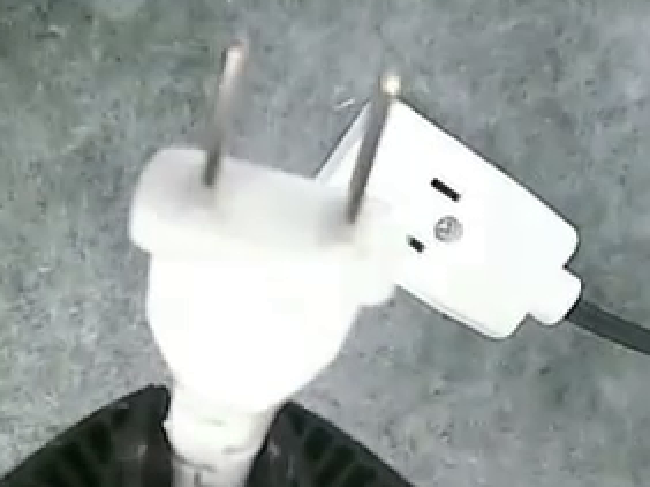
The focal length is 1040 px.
1. Can you tell how far the white outlet socket at 464,234 is from the camera?
(1) 91.7cm
(2) 33.9cm
(3) 20.6cm
(4) 55.8cm
3
2. Guess how far the point at 565,354 is from the lens.
(1) 24.0cm
(2) 49.4cm
1
3. How far into the scene is the white two-prong plug at 250,264, counting from the camera?
(1) 7.6cm
(2) 3.4cm
(3) 11.3cm
(4) 5.0cm
3
4. I'd like to know the distance between the white outlet socket at 464,234 and the white two-prong plug at 250,264.
(1) 6.7cm
(2) 3.0cm
(3) 4.5cm
(4) 10.0cm
4
5. Out of the point at 289,437 and the point at 86,197, which is closer in?
(1) the point at 289,437
(2) the point at 86,197
1
